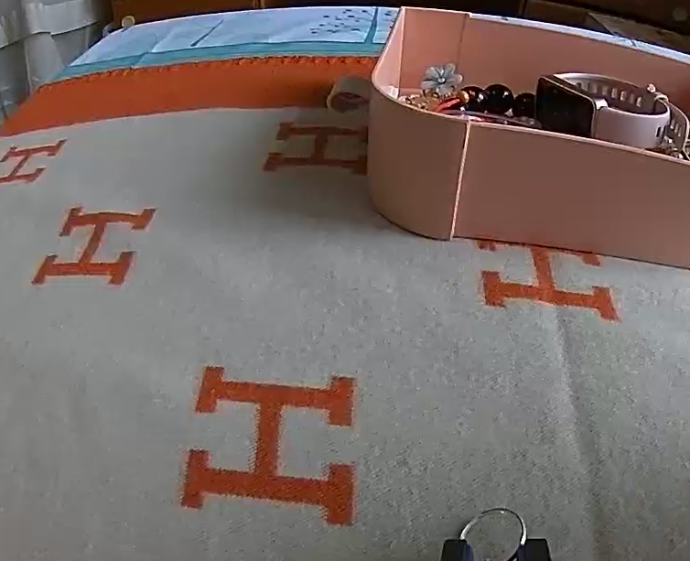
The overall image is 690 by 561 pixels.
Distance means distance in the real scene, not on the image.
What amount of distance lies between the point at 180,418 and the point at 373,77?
0.420 feet

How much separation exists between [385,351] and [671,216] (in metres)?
0.113

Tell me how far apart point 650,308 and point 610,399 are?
47 mm

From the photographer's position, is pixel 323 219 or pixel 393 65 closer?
pixel 323 219

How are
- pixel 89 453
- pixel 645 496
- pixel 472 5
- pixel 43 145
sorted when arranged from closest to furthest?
1. pixel 645 496
2. pixel 89 453
3. pixel 43 145
4. pixel 472 5

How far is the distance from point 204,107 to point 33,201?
0.335 ft

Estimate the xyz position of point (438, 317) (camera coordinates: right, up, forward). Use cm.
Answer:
(2.9, -1.1, 17.4)

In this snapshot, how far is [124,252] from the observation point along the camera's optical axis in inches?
8.19

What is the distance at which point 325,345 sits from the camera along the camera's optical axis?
16.7 cm

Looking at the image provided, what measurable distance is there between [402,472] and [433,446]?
0.037ft

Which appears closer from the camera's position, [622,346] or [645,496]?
[645,496]

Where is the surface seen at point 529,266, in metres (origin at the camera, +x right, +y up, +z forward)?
(0.064, 0.006, 0.190)

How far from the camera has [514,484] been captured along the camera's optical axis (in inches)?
5.13

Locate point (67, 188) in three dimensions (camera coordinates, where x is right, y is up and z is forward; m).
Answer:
(-0.136, 0.051, 0.250)

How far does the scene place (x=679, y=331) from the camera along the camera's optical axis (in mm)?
167

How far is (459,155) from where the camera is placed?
0.580 feet

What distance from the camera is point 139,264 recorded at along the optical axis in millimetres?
202

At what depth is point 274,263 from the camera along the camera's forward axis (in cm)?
19.6

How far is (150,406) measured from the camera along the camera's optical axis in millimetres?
155

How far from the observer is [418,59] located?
11.10 inches

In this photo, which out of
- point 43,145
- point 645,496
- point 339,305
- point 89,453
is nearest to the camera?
point 645,496

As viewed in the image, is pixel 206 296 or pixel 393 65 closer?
pixel 206 296

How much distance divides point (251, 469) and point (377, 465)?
0.109ft
